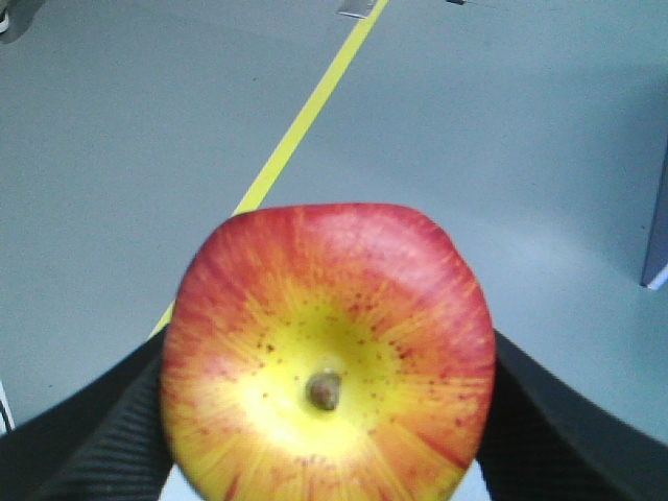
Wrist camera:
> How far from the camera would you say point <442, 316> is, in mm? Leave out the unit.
101
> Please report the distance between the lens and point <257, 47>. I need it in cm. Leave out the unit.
180.0
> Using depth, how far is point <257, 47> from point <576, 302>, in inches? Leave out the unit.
51.2
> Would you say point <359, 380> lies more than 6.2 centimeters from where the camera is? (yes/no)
yes
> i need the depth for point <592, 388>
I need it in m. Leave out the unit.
1.094
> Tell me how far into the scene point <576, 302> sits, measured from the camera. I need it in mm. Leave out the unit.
1198
